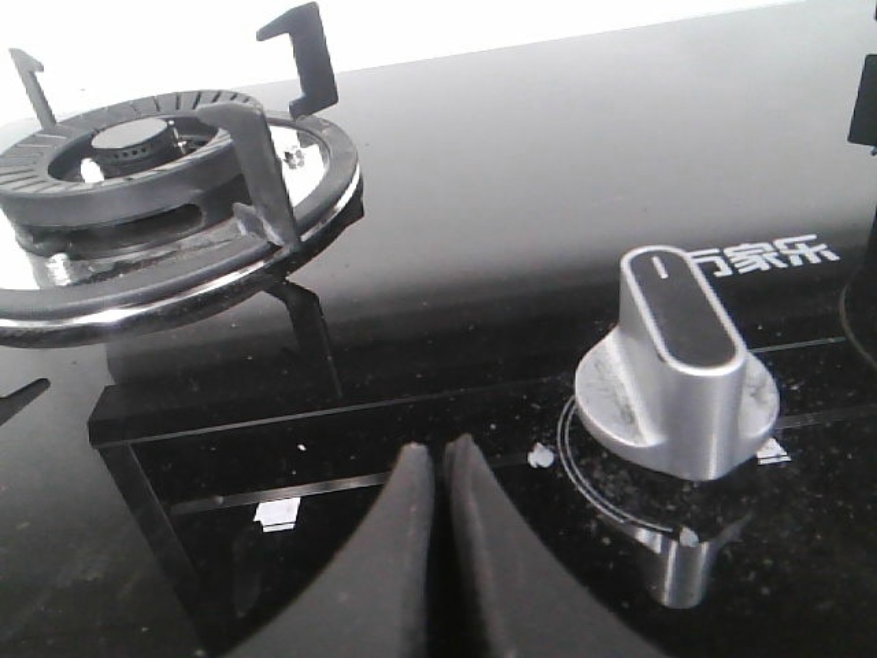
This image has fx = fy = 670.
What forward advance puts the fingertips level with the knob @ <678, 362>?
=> 0.018 metres
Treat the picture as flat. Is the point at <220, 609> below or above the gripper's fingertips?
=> Below
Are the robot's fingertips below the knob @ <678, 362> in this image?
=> Yes
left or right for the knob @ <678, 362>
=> Right
